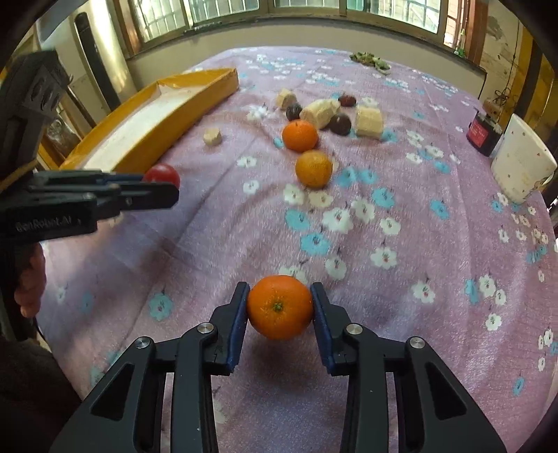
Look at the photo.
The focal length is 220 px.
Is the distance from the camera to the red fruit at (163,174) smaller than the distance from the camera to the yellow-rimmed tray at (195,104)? Yes
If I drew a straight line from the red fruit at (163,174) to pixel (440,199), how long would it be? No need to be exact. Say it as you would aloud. Ten inches
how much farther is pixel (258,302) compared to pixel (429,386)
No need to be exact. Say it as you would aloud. Two inches
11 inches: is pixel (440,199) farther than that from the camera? No
